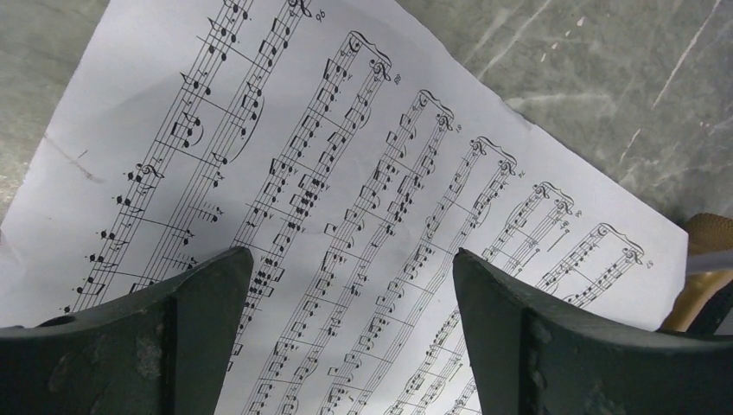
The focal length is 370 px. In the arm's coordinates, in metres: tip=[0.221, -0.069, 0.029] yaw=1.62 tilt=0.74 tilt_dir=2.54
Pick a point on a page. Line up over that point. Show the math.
Page: at (278, 127)
Going straight down, the gripper lands at: (329, 235)
Error right in the picture ≈ -0.020 m
Error up in the picture ≈ 0.048 m
Picture right, in the arm's axes = (cos(yaw), sin(yaw)) = (cos(1.62), sin(1.62)) = (-0.049, 0.999)
Picture up, in the arm's axes = (-sin(yaw), cos(yaw)) = (-0.999, -0.049)
Move = error right × picture right + error up × picture up = -0.020 × (-0.049, 0.999) + 0.048 × (-0.999, -0.049) = (-0.047, -0.022) m
Target = tip + move = (0.221, -0.069) + (-0.047, -0.022) = (0.174, -0.091) m
Distance to move = √((-0.047)² + (-0.022)²) = 0.052 m
Lined up before the move (within 0.02 m)? 0.052 ≥ 0.02, so no
